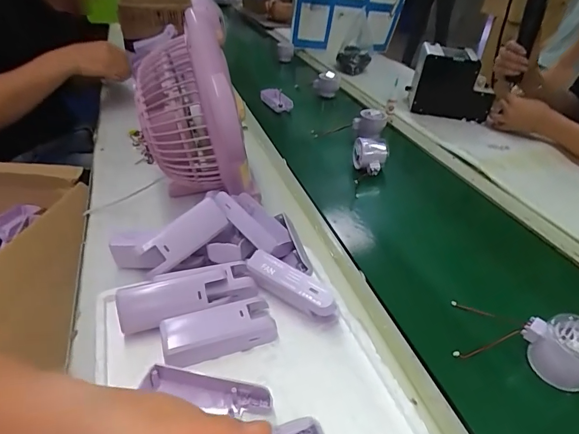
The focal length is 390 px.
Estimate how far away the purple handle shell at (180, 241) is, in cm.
44.4
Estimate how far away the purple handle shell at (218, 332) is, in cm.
38.8
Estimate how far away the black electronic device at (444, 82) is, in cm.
95.7
